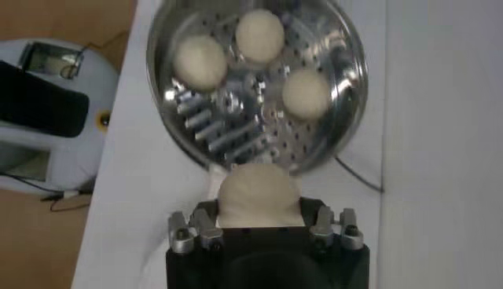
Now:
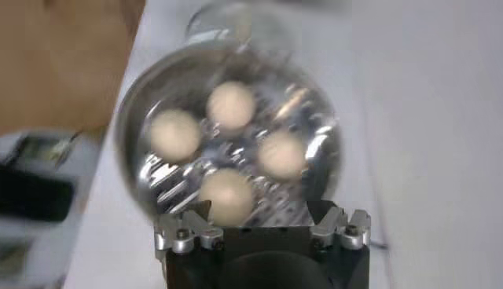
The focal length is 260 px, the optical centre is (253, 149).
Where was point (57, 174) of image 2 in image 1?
[72, 86]
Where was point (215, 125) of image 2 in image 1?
[242, 56]
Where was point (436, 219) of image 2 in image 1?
[434, 171]
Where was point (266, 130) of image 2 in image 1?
[292, 67]
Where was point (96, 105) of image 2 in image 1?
[103, 15]
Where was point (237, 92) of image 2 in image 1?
[267, 22]
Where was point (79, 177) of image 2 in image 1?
[92, 92]
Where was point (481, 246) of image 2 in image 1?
[467, 199]
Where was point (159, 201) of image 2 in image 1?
[183, 126]
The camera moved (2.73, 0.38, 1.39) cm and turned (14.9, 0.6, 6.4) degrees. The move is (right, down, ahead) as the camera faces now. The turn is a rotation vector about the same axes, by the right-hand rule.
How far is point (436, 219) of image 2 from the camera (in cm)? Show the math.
In image 1: (434, 171)
Lens distortion: small
Without the rotation = (434, 171) rotated by (-14.9, -0.6, -6.4) degrees = (444, 220)
Disparity in x = 444 - 436 = 8 px, too small to triangulate
Estimated depth: about 57.6 cm
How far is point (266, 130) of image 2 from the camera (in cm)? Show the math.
In image 1: (292, 67)
Lens distortion: small
Without the rotation = (292, 67) rotated by (-14.9, -0.6, -6.4) degrees = (282, 134)
Disparity in x = 282 - 266 = 16 px
Pixels from centre = 282 - 253 = 29 px
Depth = (focal length * move right - pixels from centre * move ahead) / disparity = (260 * 2.73 - 29 * 1.39) / 16 = (709.8 - 40.31) / 16 = 669.49 / 16 = 41.8 cm
